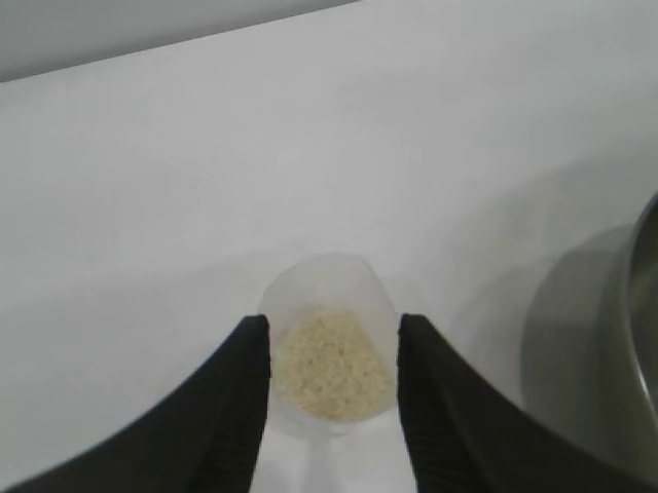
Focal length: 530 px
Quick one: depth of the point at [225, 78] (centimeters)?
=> 40.4
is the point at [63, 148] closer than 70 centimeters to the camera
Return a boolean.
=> True
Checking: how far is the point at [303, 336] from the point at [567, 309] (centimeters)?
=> 15.4
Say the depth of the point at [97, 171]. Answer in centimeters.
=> 35.7
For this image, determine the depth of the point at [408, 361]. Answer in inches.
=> 4.3
